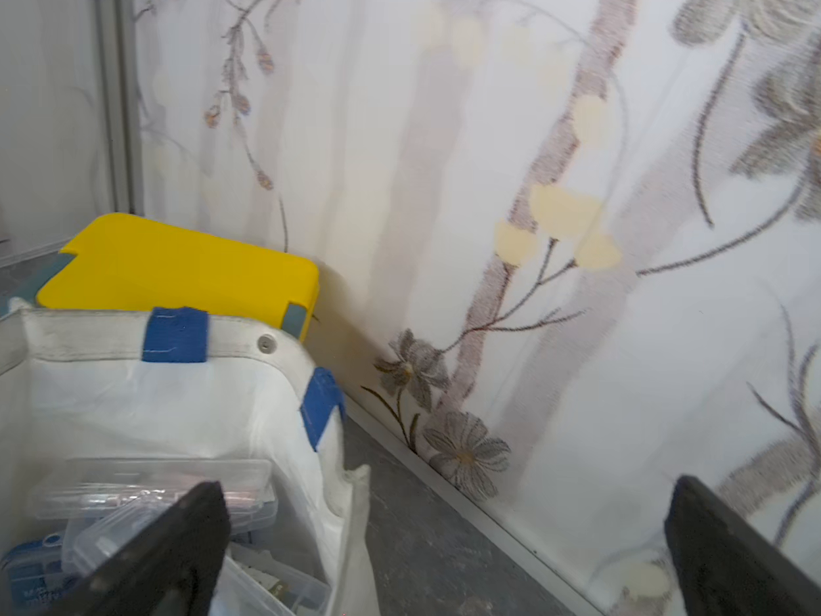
Along the approach direction, how far must the gripper still advance to reach the small blue case at (31, 579)? Report lengths in m.
That'd be 0.105 m.
For the small blue case at (31, 579), what's the left/right correction for the gripper? Report lengths in m.
Roughly 0.265 m left for the small blue case at (31, 579).
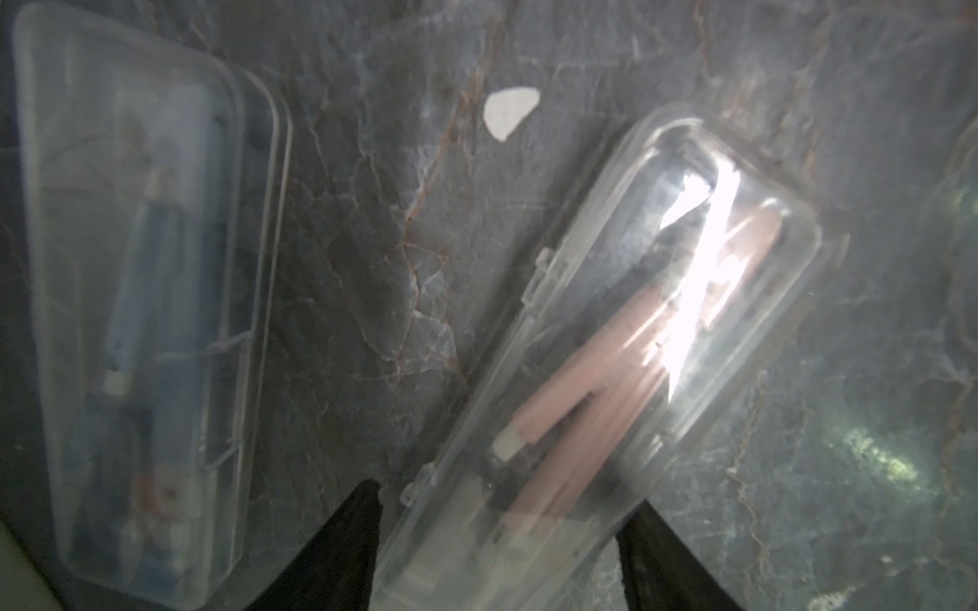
Along the approach direction, how far must the gripper still advance to reach the blue compass at (148, 317)? Report lengths in m.
That'd be 0.014 m.
For the blue compass at (148, 317), what's the left/right correction for the gripper? Report lengths in m.
Roughly 0.090 m left for the blue compass at (148, 317).
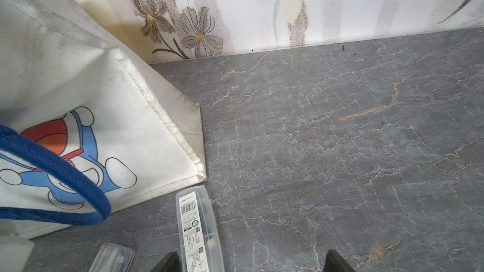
Along the approach direction, how far must the gripper still advance to reach the canvas bag at (67, 71)? Report lengths in m.
That'd be 0.094 m.
For the canvas bag at (67, 71), what's the left/right correction for the gripper? Report lengths in m.
Roughly 0.143 m left for the canvas bag at (67, 71).
